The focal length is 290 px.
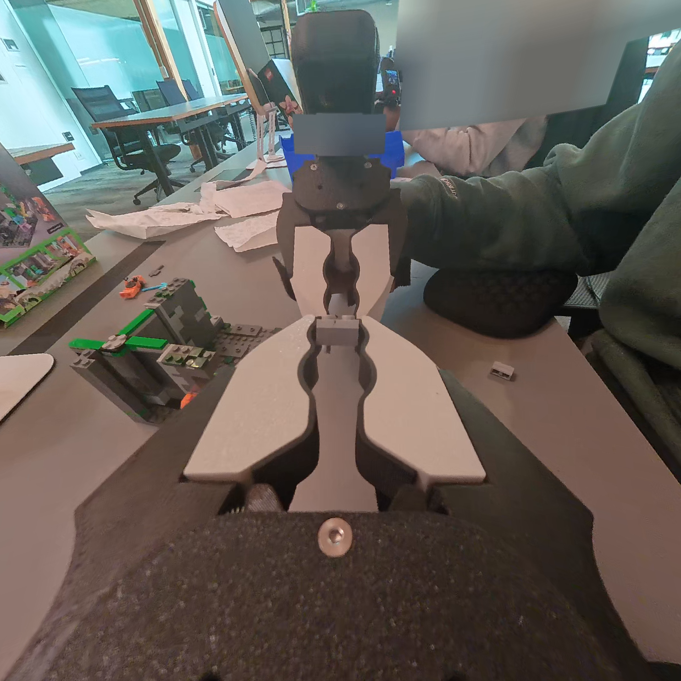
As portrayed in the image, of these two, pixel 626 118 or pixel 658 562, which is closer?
pixel 658 562

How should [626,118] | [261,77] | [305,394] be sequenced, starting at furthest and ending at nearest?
1. [261,77]
2. [626,118]
3. [305,394]

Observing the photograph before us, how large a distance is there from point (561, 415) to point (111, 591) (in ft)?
0.874

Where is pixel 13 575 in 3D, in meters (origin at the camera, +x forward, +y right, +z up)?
(0.174, -0.200, -0.143)

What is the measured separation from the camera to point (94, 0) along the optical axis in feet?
13.545

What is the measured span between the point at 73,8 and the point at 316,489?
7.137 metres

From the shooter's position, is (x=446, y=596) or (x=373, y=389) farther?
(x=373, y=389)

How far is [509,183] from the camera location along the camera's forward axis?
0.291 meters

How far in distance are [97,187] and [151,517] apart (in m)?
5.564

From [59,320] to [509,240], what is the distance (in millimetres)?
553

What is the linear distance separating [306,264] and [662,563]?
261 mm

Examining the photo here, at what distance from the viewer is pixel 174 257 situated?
48.4 centimetres

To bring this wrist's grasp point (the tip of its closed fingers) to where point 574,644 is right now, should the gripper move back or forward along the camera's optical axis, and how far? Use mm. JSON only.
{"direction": "back", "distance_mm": 105}

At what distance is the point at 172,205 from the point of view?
0.687 metres

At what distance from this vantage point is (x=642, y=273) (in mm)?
204

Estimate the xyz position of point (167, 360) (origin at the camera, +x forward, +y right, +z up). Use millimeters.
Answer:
(192, -116, -14)

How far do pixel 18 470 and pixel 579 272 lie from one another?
553mm

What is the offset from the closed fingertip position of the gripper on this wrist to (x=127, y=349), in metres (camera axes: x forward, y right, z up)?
(0.068, -0.156, -0.016)

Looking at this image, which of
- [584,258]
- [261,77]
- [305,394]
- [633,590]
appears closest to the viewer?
[305,394]

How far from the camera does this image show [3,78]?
12.003 ft

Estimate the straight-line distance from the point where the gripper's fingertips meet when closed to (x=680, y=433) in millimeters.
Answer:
231

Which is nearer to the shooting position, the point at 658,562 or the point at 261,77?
the point at 658,562

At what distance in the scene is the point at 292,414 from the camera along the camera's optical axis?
0.253ft

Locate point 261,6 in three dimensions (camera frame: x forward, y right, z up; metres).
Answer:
(4.877, -1.353, 5.700)

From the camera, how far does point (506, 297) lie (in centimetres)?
29.2

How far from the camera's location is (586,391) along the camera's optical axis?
22.8 cm

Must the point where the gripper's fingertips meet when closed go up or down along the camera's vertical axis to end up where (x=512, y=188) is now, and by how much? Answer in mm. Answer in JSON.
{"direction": "up", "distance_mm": 143}
